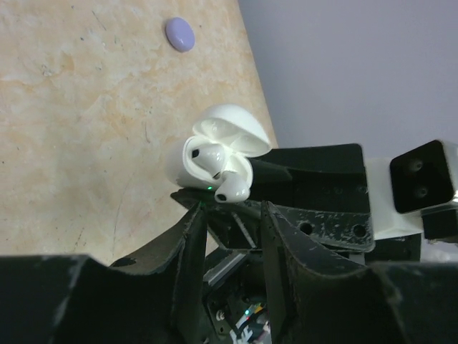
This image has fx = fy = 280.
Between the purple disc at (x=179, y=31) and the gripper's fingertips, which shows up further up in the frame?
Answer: the purple disc at (x=179, y=31)
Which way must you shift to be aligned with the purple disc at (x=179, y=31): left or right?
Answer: left
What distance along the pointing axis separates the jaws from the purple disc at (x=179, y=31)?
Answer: about 0.344 m
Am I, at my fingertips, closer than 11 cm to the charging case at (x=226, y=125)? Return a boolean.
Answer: true
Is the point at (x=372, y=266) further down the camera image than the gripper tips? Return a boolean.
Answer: true
